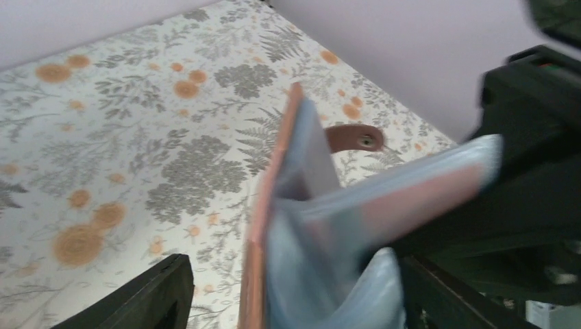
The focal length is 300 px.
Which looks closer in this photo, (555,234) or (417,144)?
(555,234)

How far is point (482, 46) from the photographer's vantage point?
62.5 centimetres

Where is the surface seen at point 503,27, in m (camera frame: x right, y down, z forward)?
(0.425, -0.273, 0.590)

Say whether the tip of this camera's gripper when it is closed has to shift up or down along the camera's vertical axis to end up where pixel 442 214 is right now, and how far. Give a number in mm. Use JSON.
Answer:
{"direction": "up", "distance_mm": 19}

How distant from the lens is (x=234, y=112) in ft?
1.650

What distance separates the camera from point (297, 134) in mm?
121

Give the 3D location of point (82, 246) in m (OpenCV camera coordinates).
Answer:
(-0.226, 0.089, 0.317)

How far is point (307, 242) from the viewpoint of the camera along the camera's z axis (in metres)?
0.087

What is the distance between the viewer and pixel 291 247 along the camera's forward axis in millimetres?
84

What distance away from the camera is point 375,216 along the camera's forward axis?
8.7 centimetres

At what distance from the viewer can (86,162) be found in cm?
36.9

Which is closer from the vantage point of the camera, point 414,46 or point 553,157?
point 553,157

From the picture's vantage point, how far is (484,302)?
61mm

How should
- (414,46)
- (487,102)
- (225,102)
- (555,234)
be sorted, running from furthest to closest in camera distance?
(414,46) → (225,102) → (487,102) → (555,234)

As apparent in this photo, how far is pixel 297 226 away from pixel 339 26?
2.526ft

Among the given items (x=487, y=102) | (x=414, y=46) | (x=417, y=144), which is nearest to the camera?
(x=487, y=102)

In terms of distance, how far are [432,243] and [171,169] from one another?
1.230 ft

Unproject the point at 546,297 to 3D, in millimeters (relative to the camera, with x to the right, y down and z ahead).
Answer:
(91, 47, 105)

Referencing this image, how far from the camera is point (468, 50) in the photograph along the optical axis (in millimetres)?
642

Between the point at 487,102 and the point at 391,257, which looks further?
the point at 487,102

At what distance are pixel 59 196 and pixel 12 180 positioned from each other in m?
0.050

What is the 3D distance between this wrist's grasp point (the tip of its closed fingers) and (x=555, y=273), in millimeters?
88

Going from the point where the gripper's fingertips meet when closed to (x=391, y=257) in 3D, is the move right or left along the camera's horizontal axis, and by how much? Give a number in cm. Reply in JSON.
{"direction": "right", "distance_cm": 3.0}

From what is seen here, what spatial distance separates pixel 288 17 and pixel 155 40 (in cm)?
40.1

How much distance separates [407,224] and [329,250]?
0.025 metres

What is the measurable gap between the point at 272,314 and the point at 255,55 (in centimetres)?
59.6

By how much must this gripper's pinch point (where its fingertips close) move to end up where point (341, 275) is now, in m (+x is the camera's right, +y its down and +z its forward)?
(0.015, 0.003, 0.004)
